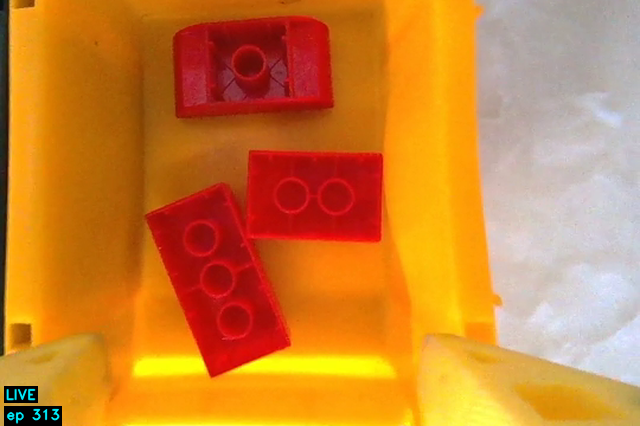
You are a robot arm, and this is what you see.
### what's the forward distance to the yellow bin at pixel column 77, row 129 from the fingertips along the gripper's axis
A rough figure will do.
approximately 0.06 m

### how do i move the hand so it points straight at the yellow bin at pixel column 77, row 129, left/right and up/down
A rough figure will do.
0.05 m left; 0.03 m up

